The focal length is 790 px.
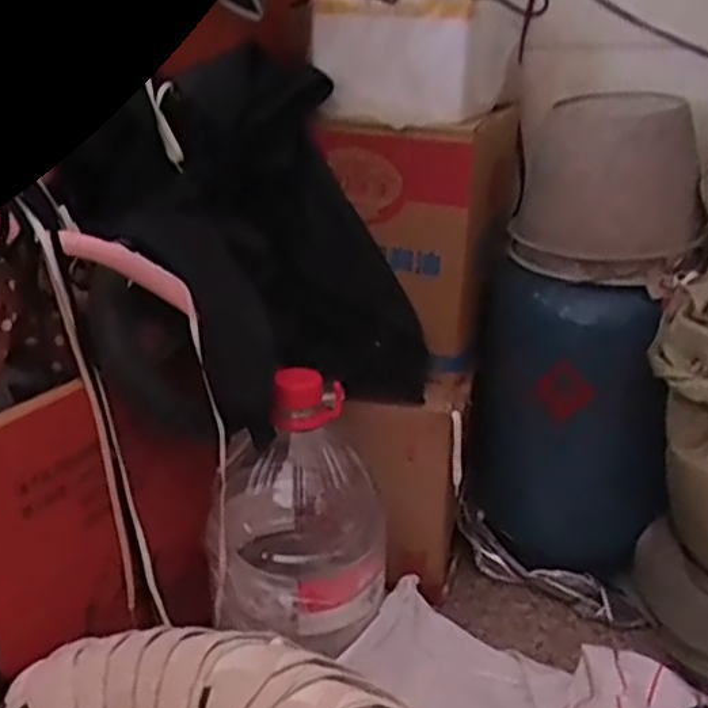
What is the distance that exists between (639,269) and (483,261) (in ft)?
0.718

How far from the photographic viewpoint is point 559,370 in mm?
1034

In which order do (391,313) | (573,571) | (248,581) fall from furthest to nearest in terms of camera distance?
(573,571)
(391,313)
(248,581)

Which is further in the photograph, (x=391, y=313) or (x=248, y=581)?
(x=391, y=313)

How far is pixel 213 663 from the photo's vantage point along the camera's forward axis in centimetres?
69.6

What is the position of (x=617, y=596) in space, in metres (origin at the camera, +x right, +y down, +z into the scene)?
(0.405, 0.371, 1.211)

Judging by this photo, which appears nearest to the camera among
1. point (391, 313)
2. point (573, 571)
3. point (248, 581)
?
point (248, 581)

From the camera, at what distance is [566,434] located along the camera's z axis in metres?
1.137

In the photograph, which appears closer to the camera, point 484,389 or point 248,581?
point 248,581

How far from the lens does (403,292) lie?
1080 millimetres

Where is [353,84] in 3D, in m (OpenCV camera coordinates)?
(-0.001, -0.347, 1.012)

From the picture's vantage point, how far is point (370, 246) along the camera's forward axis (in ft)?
3.492

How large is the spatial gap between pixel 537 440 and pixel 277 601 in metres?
0.465

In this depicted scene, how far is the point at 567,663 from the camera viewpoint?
1.086 metres

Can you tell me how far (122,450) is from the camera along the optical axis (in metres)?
0.838

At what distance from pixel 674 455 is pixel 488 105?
0.513 m

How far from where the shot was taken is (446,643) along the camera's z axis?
1.081 meters

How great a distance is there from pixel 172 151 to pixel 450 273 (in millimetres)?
387

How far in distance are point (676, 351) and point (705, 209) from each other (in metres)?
0.181

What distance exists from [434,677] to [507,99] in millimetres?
788

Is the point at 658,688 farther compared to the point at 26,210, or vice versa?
the point at 658,688

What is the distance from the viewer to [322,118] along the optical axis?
102.1cm

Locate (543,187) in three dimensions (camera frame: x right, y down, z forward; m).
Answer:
(0.258, -0.227, 1.073)
